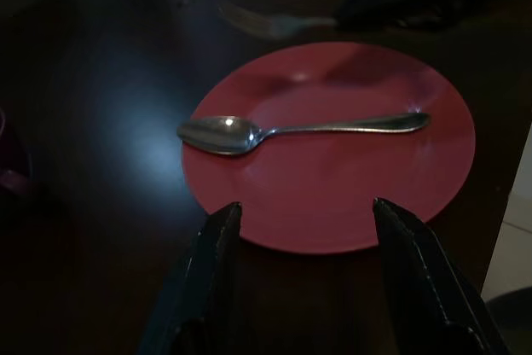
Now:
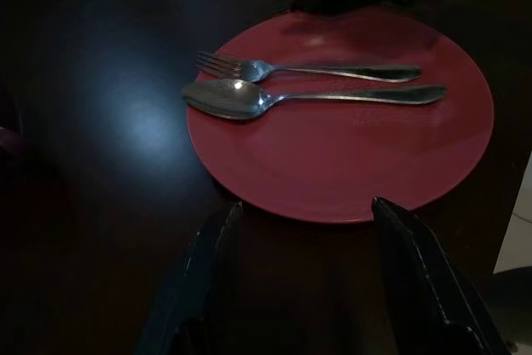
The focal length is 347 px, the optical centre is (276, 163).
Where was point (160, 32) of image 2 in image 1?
[161, 72]
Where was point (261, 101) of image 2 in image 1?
[251, 137]
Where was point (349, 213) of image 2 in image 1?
[335, 243]
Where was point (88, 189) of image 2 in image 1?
[90, 225]
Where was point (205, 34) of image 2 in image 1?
[202, 73]
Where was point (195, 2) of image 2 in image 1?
[194, 43]
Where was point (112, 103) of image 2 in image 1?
[115, 142]
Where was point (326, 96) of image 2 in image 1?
[315, 128]
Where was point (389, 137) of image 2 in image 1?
[375, 166]
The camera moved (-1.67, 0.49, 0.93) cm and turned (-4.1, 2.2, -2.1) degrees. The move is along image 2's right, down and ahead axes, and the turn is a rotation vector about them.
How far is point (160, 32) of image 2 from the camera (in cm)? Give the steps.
Same point in image 1: (161, 72)
Lens distortion: small
Without the rotation = (161, 72) rotated by (4.1, -2.2, 2.1) degrees = (147, 39)
Parallax in x = 147 - 160 = -13 px
Pixels from centre = 147 - 276 = -129 px
Depth = (focal length * move right - pixels from centre * move ahead) / parallax = (347 * (-1.67) - (-129) * 0.93) / (-13) = (-579.49 - (-119.97)) / (-13) = -459.52 / (-13) = 35.3 cm
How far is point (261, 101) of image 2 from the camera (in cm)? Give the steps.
Same point in image 1: (251, 137)
Lens distortion: small
Without the rotation = (251, 137) rotated by (4.1, -2.2, 2.1) degrees = (239, 111)
Parallax in x = 239 - 261 = -22 px
Pixels from centre = 239 - 276 = -37 px
Depth = (focal length * move right - pixels from centre * move ahead) / parallax = (347 * (-1.67) - (-37) * 0.93) / (-22) = (-579.49 - (-34.41)) / (-22) = -545.08 / (-22) = 24.8 cm
